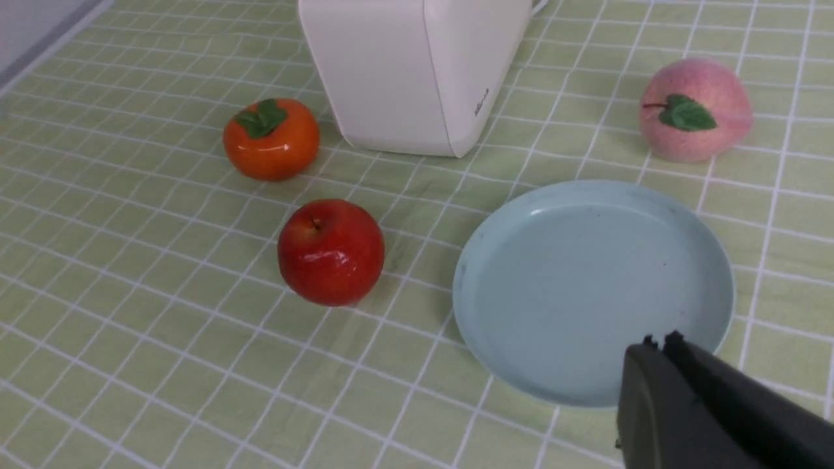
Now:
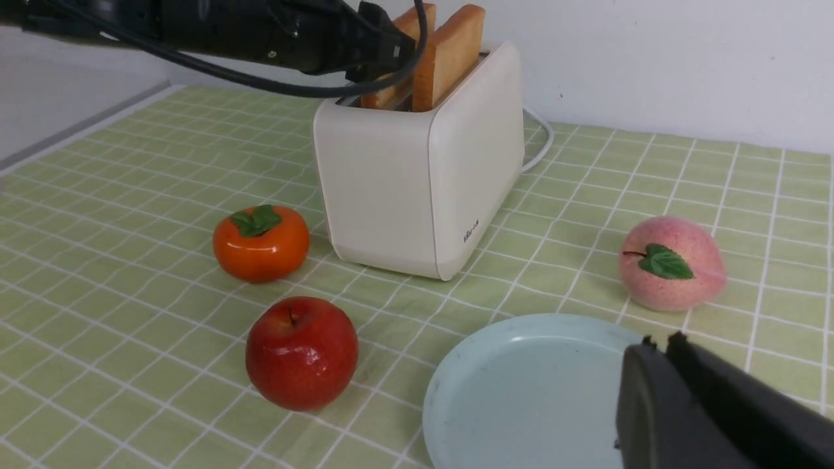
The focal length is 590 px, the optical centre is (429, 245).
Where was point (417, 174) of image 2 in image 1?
[416, 53]
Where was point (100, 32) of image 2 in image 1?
moved
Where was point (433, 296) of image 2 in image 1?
[451, 174]
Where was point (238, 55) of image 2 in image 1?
moved
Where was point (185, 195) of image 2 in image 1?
[186, 92]
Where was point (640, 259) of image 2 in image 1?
[660, 112]
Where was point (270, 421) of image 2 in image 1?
[313, 316]
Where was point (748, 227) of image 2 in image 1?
[779, 51]
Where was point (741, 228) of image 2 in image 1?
[771, 55]
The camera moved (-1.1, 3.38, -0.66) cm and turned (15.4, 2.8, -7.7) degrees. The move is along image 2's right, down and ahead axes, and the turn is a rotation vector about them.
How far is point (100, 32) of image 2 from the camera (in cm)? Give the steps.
Same point in image 1: it moved, so can't triangulate
Estimated depth: about 33.1 cm
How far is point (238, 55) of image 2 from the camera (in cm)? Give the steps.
Same point in image 1: it moved, so can't triangulate
Estimated depth: about 38.2 cm
